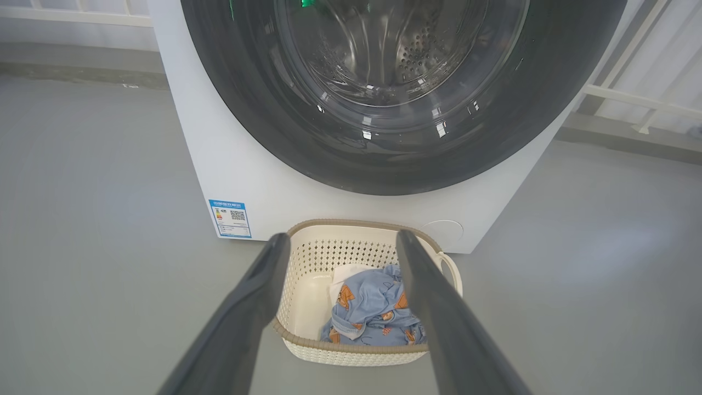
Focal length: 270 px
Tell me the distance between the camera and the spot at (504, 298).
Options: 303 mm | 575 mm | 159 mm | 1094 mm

575 mm

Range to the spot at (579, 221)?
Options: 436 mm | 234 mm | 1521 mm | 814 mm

814 mm

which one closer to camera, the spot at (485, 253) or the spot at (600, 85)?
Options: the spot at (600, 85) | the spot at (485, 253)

the spot at (485, 253)

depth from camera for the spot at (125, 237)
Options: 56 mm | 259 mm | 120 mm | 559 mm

559 mm

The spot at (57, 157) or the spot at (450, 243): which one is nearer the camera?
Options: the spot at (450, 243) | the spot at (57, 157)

the spot at (450, 243)

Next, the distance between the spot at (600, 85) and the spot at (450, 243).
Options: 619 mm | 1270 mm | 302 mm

1270 mm

